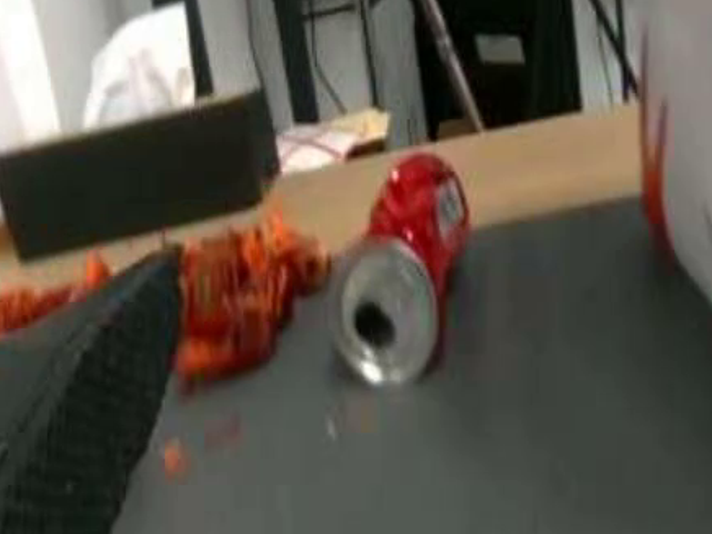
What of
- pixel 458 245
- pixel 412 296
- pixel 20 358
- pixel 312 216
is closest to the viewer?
pixel 20 358

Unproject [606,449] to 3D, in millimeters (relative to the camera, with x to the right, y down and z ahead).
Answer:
(96, 53, 298)

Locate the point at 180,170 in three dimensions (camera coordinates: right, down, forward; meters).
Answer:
(-0.154, -0.065, 0.729)

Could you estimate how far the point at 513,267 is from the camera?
1.526 feet

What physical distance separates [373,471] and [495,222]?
0.796 feet

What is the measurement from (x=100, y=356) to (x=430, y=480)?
0.231m

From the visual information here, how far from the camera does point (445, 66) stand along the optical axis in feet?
8.868

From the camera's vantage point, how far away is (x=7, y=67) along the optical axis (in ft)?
2.605

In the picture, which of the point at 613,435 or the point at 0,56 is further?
the point at 0,56

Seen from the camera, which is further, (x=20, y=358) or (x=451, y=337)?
(x=451, y=337)

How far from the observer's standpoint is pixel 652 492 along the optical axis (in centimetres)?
27.1

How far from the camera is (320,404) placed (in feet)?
1.288

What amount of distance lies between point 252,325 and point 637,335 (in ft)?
0.683

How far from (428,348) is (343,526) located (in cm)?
9.7

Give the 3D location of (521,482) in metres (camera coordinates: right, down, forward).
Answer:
(0.063, 0.061, 0.296)

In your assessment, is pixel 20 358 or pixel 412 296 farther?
pixel 412 296

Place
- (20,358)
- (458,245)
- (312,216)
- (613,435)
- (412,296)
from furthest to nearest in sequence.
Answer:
(312,216), (458,245), (412,296), (613,435), (20,358)

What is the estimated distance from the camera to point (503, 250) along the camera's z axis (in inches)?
19.42

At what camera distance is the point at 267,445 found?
37.4 centimetres

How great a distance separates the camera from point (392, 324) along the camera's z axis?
0.399m

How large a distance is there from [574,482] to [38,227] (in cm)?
59.6

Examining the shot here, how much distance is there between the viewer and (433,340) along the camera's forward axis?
38.6 centimetres

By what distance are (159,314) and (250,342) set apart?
1.094 feet
